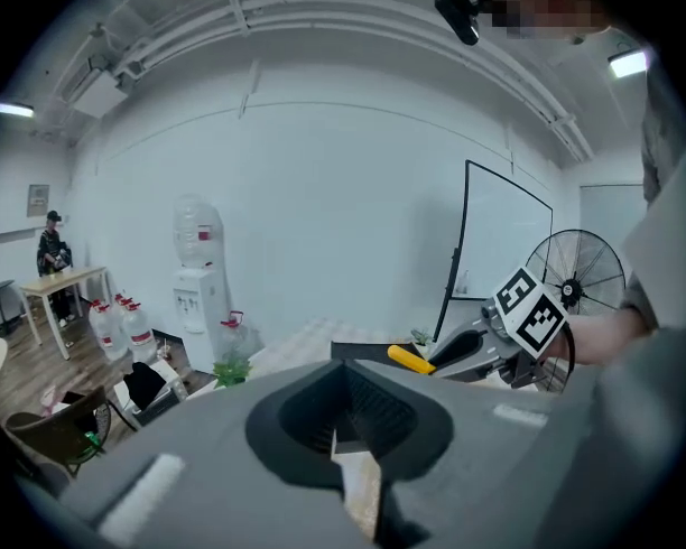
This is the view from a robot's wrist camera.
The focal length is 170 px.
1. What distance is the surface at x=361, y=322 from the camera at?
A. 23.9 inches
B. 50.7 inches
B
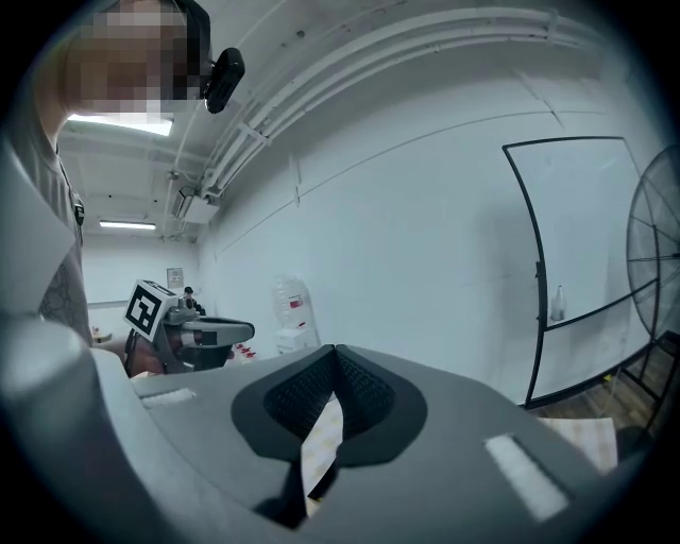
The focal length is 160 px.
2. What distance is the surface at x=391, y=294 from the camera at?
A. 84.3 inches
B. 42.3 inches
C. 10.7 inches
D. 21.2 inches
B
